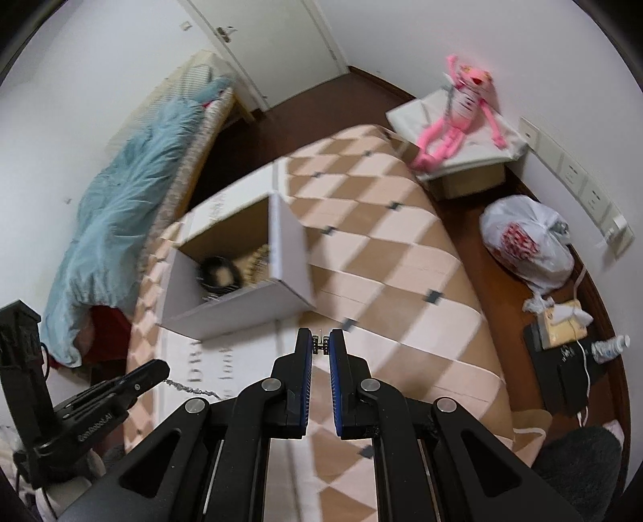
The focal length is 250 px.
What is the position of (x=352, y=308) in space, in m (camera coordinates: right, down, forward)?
(0.031, 0.034, 0.236)

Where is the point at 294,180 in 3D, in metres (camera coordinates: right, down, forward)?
(-0.042, -0.150, 0.381)

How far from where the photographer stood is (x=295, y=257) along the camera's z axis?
0.822 feet

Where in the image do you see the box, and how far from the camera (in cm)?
(241, 305), 22.8 cm

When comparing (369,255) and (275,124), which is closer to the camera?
(369,255)

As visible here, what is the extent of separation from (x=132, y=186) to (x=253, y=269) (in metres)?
0.648

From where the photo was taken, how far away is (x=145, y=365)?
0.533 ft

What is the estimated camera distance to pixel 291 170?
401mm

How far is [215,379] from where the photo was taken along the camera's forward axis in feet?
0.861

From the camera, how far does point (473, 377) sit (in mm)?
159

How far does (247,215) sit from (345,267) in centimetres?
13.4

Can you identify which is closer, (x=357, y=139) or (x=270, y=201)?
(x=270, y=201)

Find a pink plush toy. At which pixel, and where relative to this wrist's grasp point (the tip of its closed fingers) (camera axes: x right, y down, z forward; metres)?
(454, 120), offset (0.421, -0.517, 0.455)

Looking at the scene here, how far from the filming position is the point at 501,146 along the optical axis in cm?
51.2

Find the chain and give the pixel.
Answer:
(187, 389)

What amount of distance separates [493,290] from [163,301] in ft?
2.408

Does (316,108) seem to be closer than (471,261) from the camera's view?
No

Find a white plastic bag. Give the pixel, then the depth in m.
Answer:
[526, 244], 0.408 m

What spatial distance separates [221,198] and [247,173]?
111.2cm

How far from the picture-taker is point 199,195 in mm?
1611

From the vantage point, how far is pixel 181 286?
0.988ft
